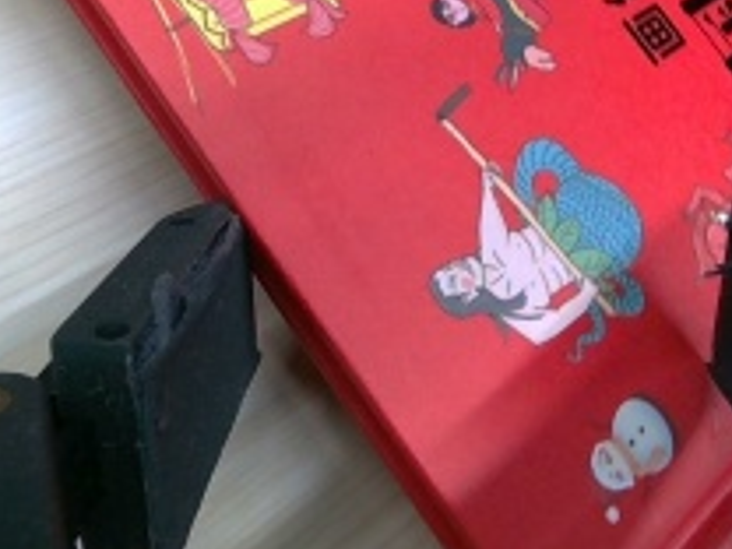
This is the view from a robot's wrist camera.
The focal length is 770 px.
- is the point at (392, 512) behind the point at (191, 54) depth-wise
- yes
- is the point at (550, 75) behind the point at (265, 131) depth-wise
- yes
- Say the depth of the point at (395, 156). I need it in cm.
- 10.3 centimetres
